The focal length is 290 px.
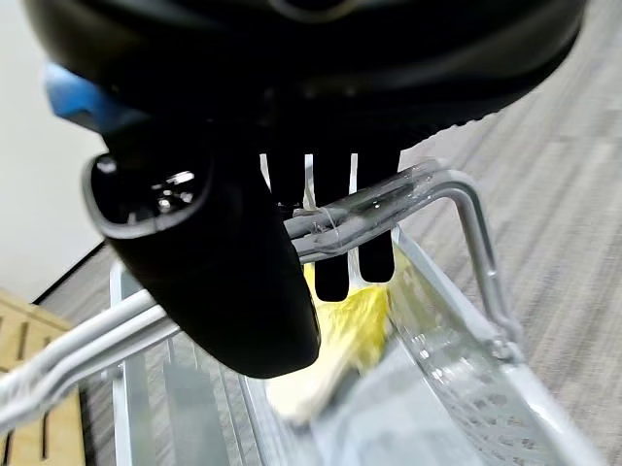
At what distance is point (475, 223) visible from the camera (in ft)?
0.48

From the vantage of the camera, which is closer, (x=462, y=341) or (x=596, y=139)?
(x=462, y=341)

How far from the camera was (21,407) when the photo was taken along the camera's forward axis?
0.13 m

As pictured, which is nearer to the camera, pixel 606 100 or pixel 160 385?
pixel 160 385

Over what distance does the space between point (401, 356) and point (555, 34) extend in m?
0.32

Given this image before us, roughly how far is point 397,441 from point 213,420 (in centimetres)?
17.4

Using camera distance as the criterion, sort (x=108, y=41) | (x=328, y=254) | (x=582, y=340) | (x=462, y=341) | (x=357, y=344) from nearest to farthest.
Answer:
(x=108, y=41) < (x=328, y=254) < (x=462, y=341) < (x=357, y=344) < (x=582, y=340)

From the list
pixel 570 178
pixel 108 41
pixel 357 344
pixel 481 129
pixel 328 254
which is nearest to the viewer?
pixel 108 41

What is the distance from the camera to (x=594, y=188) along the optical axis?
0.73m

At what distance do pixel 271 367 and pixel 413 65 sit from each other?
79 millimetres

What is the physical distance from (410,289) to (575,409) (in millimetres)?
490

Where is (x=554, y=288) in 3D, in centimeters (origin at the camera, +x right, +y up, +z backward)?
(52.6, -10.0, -62.7)

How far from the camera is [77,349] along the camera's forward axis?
4.85 inches

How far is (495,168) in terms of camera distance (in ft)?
3.08

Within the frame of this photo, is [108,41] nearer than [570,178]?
Yes

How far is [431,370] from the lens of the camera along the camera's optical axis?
28.0 centimetres

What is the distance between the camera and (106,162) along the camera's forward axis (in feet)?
0.20

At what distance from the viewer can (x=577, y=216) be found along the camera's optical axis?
0.70m

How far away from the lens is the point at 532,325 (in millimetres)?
604

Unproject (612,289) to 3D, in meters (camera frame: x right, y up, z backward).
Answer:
(0.599, -0.095, -0.571)

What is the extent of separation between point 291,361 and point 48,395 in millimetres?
125

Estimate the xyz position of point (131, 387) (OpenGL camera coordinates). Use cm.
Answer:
(-12.2, -10.0, -20.0)

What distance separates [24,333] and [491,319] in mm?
1609
